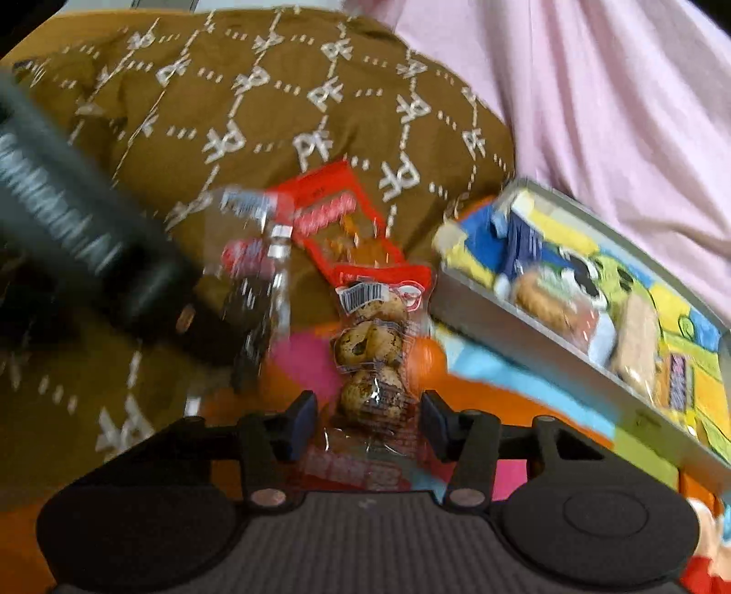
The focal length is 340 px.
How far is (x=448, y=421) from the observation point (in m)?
0.097

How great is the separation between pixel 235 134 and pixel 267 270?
0.123m

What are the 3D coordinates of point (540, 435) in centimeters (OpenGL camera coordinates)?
(4.5, -3.1, -7.7)

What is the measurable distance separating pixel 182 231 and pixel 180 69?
17.7 cm

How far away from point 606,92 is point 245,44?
406 millimetres

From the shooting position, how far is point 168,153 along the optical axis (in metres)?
0.188

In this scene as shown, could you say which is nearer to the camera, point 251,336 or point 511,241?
point 251,336

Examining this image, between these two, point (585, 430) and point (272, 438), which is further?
point (585, 430)

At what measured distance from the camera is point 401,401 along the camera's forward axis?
13.4cm

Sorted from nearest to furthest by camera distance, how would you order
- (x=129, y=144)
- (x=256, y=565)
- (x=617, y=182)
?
(x=256, y=565), (x=129, y=144), (x=617, y=182)

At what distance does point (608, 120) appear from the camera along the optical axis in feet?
0.899

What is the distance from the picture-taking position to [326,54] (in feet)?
0.801

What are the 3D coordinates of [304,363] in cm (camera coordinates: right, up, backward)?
(-3.4, -2.4, -18.0)

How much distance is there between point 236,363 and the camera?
6.04 inches

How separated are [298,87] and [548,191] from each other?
0.287m

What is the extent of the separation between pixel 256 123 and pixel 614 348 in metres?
0.307

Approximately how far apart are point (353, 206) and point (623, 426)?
236mm

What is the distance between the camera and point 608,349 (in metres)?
0.194

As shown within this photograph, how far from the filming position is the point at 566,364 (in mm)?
172

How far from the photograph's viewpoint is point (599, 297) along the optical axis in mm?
259

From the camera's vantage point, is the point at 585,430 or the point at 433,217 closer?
the point at 585,430

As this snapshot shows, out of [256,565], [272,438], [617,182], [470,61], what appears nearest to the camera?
[256,565]

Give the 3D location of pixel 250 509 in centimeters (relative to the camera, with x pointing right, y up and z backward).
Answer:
(-2.2, -3.5, -5.3)
